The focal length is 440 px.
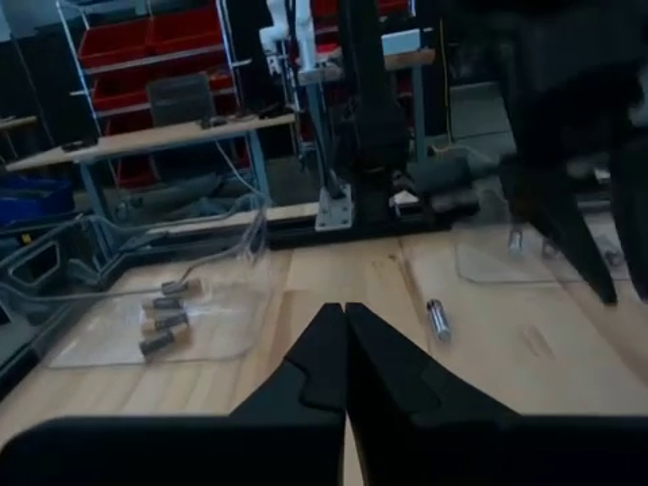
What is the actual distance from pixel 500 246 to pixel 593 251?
0.297 meters

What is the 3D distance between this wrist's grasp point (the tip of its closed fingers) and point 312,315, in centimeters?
33.8

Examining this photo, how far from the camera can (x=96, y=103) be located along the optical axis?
3326mm

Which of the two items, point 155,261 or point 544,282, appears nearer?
point 544,282

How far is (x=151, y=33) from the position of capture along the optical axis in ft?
10.936

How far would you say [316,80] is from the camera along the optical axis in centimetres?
242.6

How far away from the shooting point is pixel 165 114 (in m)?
3.143

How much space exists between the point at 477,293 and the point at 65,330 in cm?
40.2

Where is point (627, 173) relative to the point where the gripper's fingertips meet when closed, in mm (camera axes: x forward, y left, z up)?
(117, -148, 55)

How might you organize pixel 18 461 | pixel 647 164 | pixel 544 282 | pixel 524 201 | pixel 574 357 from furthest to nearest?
1. pixel 544 282
2. pixel 574 357
3. pixel 524 201
4. pixel 647 164
5. pixel 18 461

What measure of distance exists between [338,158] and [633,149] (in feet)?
1.256

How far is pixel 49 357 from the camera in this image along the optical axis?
0.415 m

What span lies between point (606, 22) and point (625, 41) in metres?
0.012

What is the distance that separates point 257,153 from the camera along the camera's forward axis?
285.0 centimetres

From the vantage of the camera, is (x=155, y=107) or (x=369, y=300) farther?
(x=155, y=107)

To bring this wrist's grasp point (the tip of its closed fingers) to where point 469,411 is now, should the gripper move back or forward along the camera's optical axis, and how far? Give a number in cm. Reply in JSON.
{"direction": "back", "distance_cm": 5.2}

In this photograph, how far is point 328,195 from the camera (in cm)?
71.4

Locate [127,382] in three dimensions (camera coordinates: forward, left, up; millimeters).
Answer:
(381, 177, -126)

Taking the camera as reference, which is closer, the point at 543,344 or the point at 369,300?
the point at 543,344

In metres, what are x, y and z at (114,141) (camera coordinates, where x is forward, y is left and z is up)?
(2.982, 1.475, 0.715)

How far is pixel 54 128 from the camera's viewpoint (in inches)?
142.53

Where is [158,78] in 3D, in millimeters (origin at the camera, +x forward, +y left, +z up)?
(3314, 1283, 1270)

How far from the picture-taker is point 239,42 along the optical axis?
3.257 metres

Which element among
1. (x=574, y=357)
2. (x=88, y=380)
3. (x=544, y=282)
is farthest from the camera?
(x=544, y=282)

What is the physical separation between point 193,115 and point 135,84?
2.229ft

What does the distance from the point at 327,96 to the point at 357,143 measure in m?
2.172

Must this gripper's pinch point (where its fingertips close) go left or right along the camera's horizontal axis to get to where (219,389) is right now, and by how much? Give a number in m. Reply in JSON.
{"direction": "left", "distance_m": 0.091}
